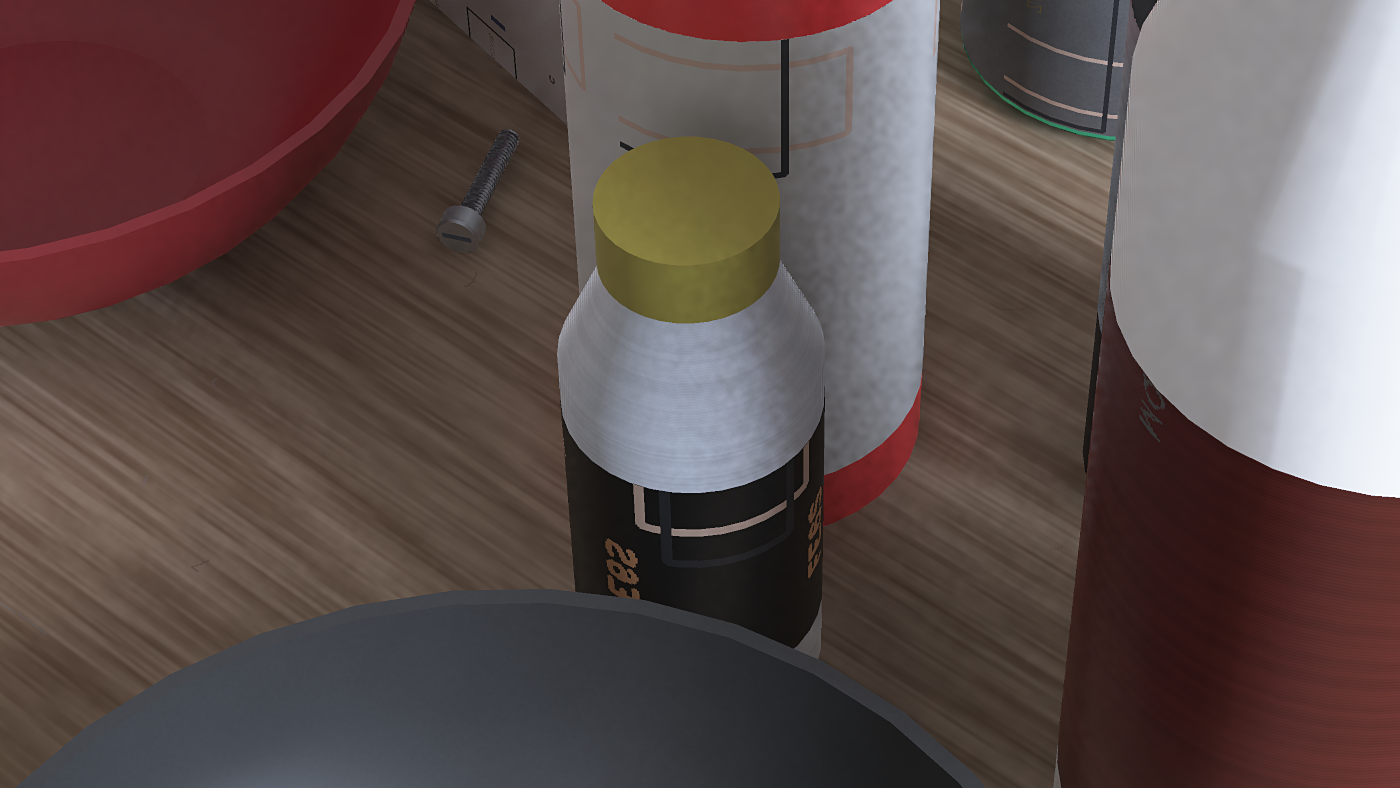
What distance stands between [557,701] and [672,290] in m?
0.077

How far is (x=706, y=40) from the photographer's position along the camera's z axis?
49.7 centimetres

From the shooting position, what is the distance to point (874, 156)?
0.525 meters

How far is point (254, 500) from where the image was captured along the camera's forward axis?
596 millimetres

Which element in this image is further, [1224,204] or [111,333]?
[111,333]

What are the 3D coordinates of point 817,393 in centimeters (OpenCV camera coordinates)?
(2.0, 0.0, 51.0)

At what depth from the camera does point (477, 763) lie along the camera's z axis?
0.516 m

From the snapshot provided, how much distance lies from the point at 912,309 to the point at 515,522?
0.291ft

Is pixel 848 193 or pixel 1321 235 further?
pixel 848 193

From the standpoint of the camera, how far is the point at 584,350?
1.650 feet

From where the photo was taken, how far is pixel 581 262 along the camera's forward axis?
0.565m

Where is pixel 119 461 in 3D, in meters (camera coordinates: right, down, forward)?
(-0.115, 0.013, 0.604)

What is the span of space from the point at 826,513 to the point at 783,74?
11.4cm

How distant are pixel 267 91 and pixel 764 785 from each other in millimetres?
231

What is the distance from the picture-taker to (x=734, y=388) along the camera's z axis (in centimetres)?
49.6

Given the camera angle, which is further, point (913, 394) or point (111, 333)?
point (111, 333)

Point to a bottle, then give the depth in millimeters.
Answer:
(696, 397), 495 millimeters

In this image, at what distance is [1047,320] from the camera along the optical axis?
2.051 feet
